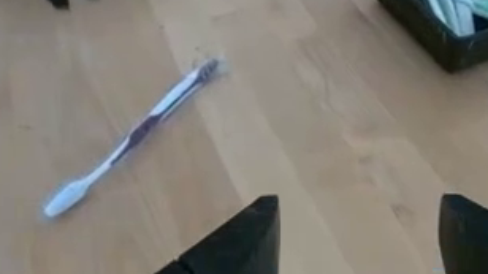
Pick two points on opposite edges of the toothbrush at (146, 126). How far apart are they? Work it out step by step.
True size ≈ 18.7 cm
Edges: (45, 217), (219, 61)
Size in pixels = √((219 − 45)² + (217 − 61)²) = 234 px
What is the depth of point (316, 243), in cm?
34.1
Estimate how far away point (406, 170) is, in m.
0.382
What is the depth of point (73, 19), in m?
0.499
